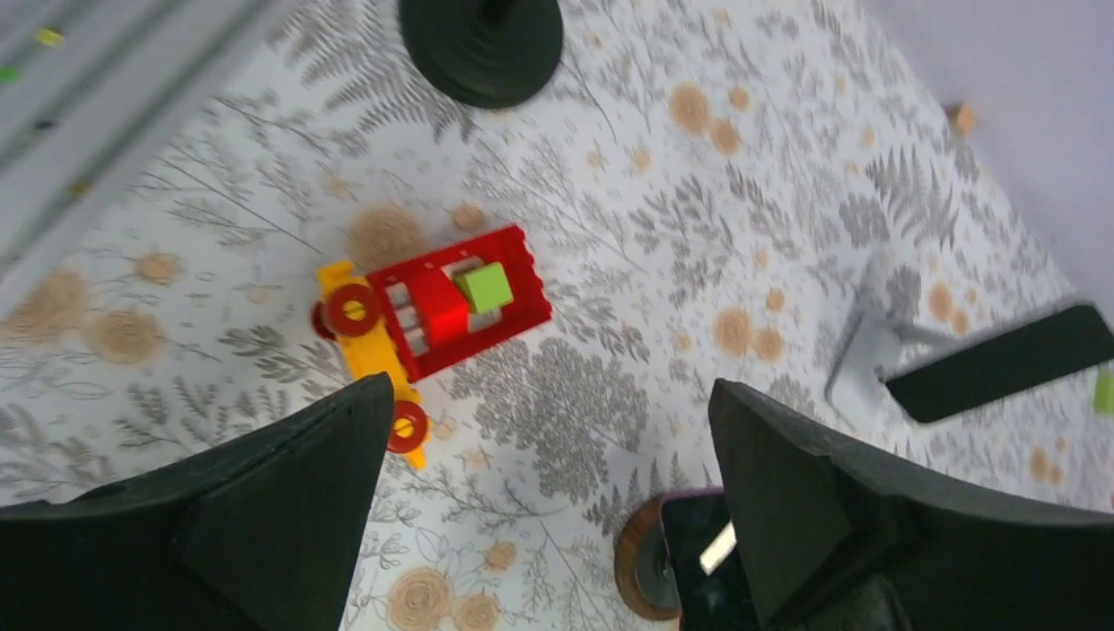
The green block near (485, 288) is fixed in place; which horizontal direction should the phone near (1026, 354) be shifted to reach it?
left
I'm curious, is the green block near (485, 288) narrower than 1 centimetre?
no
